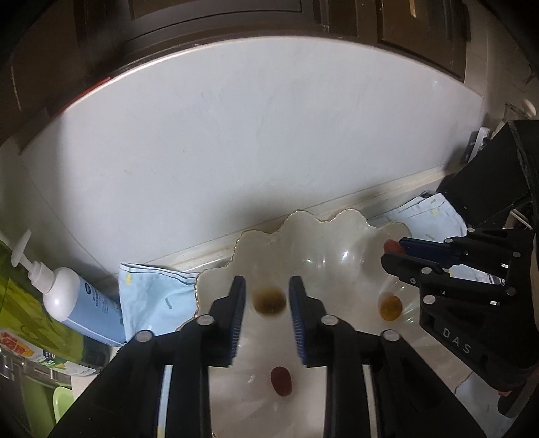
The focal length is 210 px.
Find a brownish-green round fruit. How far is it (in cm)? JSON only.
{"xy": [269, 301], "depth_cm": 21.3}
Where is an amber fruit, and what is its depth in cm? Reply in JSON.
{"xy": [390, 306], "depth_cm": 18.5}
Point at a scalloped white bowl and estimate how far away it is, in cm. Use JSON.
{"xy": [340, 229], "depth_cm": 22.4}
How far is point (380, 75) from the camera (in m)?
0.141
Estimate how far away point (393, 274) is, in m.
0.133
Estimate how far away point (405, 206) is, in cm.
29.0
